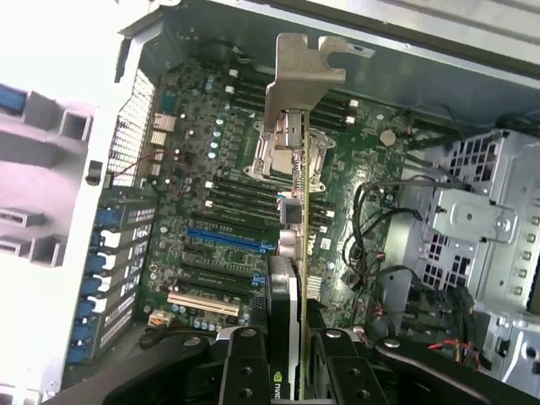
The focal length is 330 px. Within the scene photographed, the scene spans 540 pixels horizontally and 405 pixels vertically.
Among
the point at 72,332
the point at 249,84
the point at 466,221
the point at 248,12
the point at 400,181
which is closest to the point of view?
the point at 248,12

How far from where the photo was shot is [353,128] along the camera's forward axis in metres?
0.41

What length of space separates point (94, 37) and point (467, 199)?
0.47 metres

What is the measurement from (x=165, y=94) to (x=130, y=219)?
6.37 inches

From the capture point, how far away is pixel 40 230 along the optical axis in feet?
1.34

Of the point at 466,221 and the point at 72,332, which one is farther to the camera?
the point at 466,221

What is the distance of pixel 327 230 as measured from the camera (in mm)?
405

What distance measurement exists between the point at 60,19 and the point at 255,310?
466 mm

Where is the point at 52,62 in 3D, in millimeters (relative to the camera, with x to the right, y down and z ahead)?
(-271, -179, 410)

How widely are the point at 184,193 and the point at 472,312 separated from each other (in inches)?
13.40

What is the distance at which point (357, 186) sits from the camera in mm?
414

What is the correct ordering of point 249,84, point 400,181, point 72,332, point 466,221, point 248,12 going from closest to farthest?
point 248,12, point 72,332, point 466,221, point 400,181, point 249,84

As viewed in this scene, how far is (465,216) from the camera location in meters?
0.34

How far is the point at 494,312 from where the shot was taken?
0.31 meters

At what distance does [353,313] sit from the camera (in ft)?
1.37

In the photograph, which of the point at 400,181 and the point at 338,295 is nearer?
the point at 400,181

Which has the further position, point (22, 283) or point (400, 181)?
point (22, 283)

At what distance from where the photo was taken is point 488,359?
334mm

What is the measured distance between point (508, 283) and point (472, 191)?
0.10 metres

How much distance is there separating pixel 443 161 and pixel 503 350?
0.23 meters

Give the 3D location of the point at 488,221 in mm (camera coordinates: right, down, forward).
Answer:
(225, 16, 339)

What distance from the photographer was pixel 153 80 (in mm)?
349

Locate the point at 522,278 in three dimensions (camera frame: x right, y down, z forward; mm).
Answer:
(266, 76, 344)
